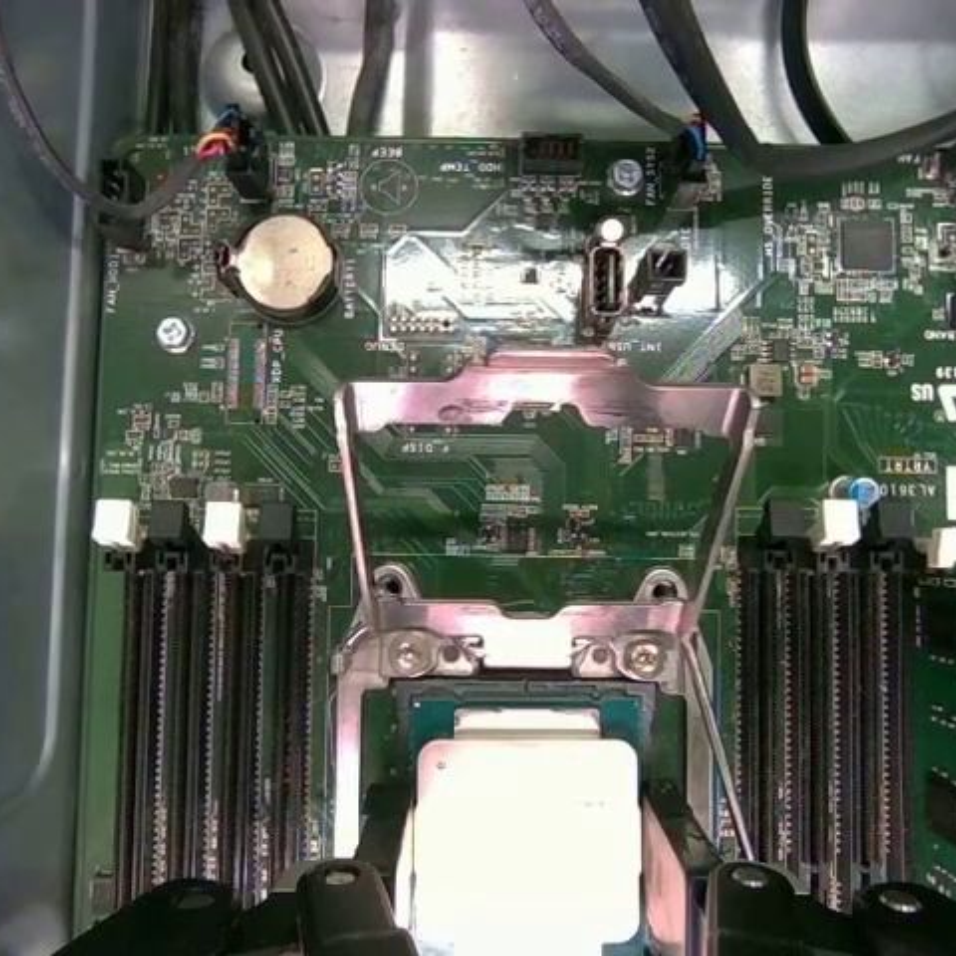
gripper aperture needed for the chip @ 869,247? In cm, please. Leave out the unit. 1.1
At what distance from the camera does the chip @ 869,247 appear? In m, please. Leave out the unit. 0.167
